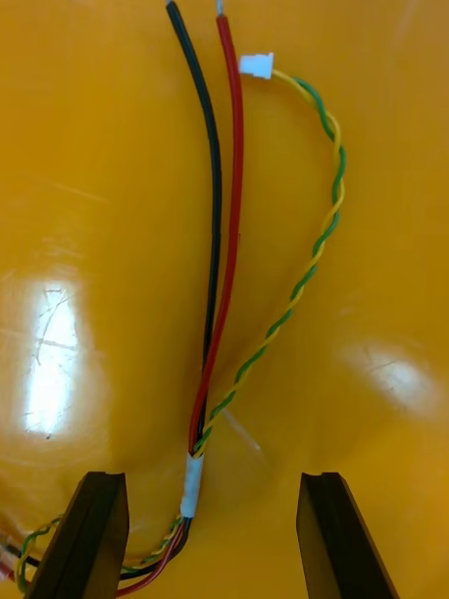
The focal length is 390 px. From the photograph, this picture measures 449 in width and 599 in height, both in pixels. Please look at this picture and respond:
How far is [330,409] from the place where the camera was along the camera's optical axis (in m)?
0.106

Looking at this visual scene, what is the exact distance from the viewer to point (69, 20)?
0.067m

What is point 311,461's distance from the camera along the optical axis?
0.372ft

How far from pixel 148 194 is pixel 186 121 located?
16 millimetres

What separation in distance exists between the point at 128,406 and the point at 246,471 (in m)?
0.041

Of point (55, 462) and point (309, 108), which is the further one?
point (55, 462)

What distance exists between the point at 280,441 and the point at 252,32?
3.86 inches

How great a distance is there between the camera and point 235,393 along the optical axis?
0.334 ft

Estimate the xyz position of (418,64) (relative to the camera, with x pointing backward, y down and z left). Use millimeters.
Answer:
(-73, -44, -37)

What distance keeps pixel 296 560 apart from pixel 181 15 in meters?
0.157

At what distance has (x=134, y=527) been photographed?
122 millimetres

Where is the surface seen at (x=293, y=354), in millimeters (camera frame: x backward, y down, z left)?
(-98, 14, -17)

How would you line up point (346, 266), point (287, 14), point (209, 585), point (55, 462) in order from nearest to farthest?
point (287, 14) < point (346, 266) < point (55, 462) < point (209, 585)

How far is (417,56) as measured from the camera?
0.237ft

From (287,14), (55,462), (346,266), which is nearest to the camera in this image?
(287,14)

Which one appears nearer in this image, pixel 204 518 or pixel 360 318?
pixel 360 318

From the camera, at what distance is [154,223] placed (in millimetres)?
83

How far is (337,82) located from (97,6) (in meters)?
0.046

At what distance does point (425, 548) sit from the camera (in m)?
0.133

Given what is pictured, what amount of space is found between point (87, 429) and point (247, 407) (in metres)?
0.044

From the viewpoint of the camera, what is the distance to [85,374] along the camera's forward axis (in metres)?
0.097

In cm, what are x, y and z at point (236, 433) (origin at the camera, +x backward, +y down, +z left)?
(-10.8, 3.7, -0.3)
